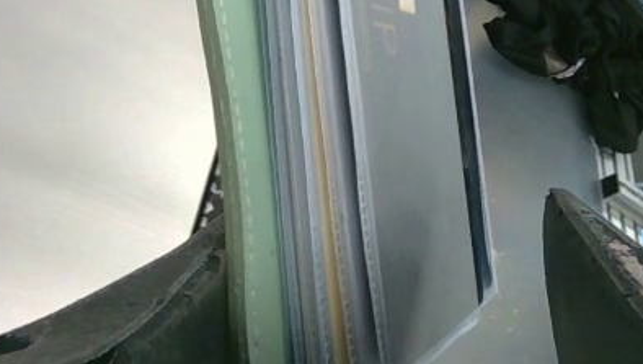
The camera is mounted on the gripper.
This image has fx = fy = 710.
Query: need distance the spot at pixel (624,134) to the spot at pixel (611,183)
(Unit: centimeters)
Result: ~9 cm
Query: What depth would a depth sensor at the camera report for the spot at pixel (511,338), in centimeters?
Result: The depth is 67 cm.
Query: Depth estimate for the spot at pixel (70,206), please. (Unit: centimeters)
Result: The spot at pixel (70,206) sits about 47 cm away.
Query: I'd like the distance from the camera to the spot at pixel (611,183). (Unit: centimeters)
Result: I'd estimate 88 cm.
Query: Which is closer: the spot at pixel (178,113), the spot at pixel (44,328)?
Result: The spot at pixel (44,328), I think.
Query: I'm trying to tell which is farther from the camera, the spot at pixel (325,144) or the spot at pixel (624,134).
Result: The spot at pixel (624,134).
